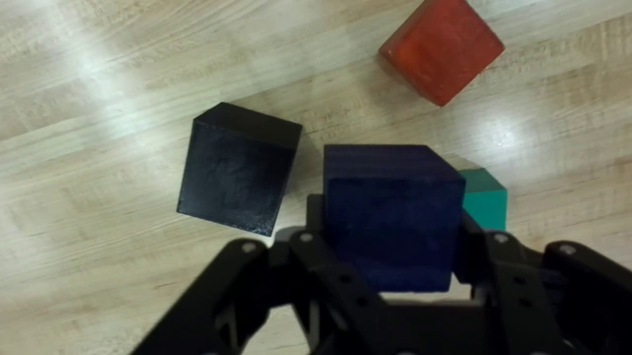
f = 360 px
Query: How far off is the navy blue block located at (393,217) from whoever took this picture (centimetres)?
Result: 13.6 cm
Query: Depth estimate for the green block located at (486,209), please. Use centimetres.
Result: 25.3 cm
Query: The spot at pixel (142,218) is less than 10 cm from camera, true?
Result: No
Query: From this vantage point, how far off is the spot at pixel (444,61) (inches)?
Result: 8.2 in
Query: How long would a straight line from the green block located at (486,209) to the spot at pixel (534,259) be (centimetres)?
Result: 13.9 cm
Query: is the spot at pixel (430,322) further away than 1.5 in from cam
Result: Yes
